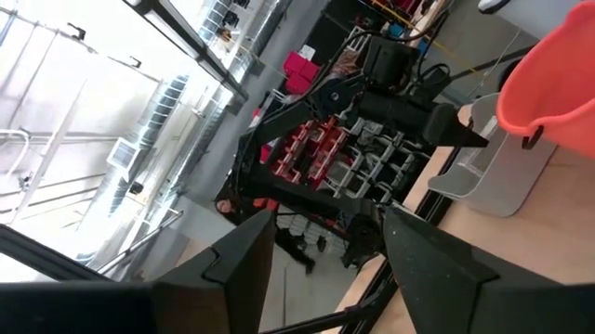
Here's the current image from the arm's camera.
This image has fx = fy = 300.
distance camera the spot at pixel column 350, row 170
The depth is 220 centimeters.
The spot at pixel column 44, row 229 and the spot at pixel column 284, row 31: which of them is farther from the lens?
the spot at pixel column 284, row 31
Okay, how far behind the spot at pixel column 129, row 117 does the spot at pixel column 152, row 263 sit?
Just about 95 centimeters.
